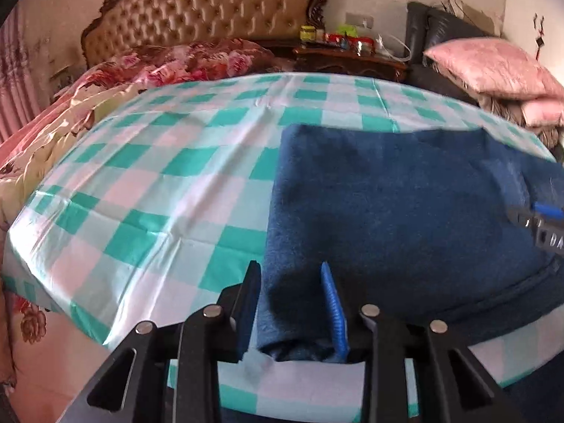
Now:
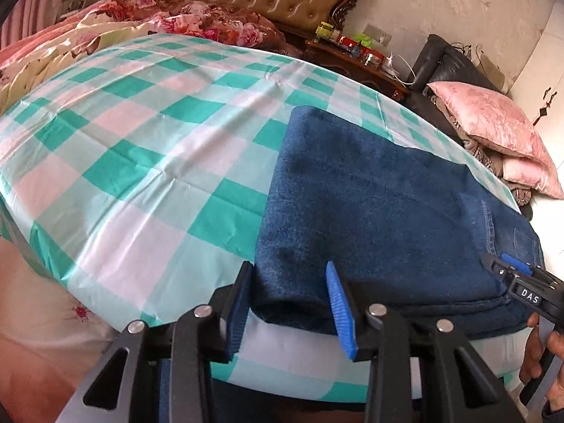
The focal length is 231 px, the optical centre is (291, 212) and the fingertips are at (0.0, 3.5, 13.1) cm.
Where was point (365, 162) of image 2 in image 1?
[365, 165]
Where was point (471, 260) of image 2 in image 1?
[507, 237]
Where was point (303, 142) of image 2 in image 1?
[293, 166]
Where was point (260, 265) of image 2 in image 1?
[263, 308]
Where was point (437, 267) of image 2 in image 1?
[467, 259]
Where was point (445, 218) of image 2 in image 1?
[469, 196]
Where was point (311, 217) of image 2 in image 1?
[310, 246]
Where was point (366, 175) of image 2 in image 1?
[368, 180]
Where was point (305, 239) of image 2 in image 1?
[304, 272]
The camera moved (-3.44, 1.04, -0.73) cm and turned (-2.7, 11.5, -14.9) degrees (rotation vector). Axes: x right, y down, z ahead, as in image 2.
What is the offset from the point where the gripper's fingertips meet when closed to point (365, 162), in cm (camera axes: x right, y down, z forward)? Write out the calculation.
Match in image 1: (365, 165)
Lens distortion: small
With the camera's turn undone = (365, 165) rotated by (2.7, -11.5, 14.9) degrees = (328, 170)
Shift in x = 328 − 365 = -37 px
Pixels from centre = 328 − 291 = 37 px
Depth = (focal length × move right − pixels from centre × move ahead) / shift = (231 × (-3.44) − 37 × (-0.73)) / (-37) = (-794.64 − (-27.01)) / (-37) = -767.63 / (-37) = 20.7 cm
Right of the camera ≈ 7.0 cm
Down from the camera ≈ -4.7 cm
From the fingertips = (right, down, depth) − fingertips = (7.0, -4.7, 20.7) − (0.0, 3.5, 13.1) = (7.0, -8.2, 7.6) cm
Would the fingertips close on that exact spot? no
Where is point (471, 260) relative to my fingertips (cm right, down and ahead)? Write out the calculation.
Match in image 1: (507, 237)
Lens distortion: too large to triangulate
Depth ≈ 18.7 cm
Right of the camera ≈ 19.1 cm
Down from the camera ≈ 5.1 cm
From the fingertips = (right, down, depth) − fingertips = (19.1, 5.1, 18.7) − (0.0, 3.5, 13.1) = (19.1, 1.6, 5.6) cm
Would the fingertips close on that exact spot? no
